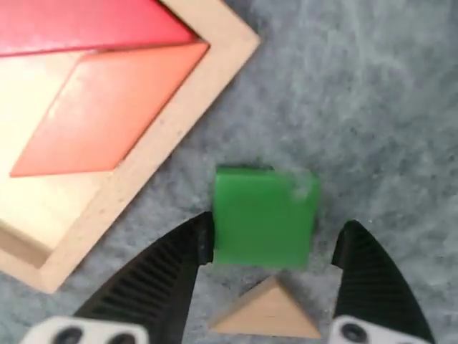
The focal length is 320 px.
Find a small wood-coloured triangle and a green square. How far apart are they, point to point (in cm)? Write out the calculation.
Small wood-coloured triangle: pixel (265, 312), depth ~ 13.1 cm
Green square: pixel (264, 216), depth ~ 11.4 cm
Gap in the image plane ~ 4.1 cm
Depth gap = 13.1 - 11.4 = 1.7 cm
Total distance = sqrt(gap in the image plane**2 + depth gap**2) = sqrt(4.1**2 + 1.7**2) = 4.4 cm
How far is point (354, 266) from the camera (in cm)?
9.7
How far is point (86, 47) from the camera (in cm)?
8.9
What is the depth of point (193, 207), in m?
0.121
